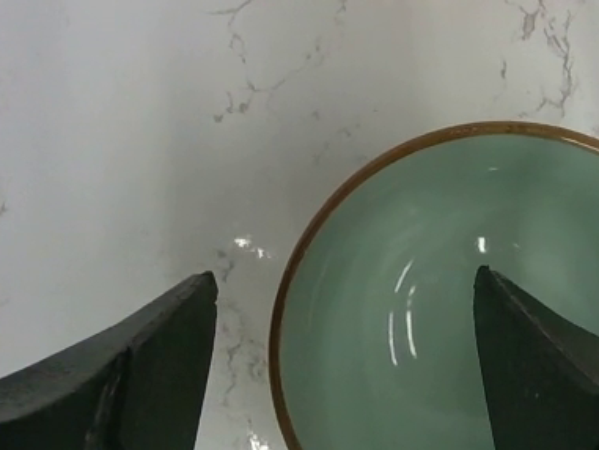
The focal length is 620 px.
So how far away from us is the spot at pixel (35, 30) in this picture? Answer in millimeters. 237 mm
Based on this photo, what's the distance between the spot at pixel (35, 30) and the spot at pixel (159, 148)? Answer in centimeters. 6.4 cm
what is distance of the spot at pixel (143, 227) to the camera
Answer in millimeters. 236 mm
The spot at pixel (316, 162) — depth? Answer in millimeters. 237 mm
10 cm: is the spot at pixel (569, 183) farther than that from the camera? Yes
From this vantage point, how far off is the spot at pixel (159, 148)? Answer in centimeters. 23.7 cm
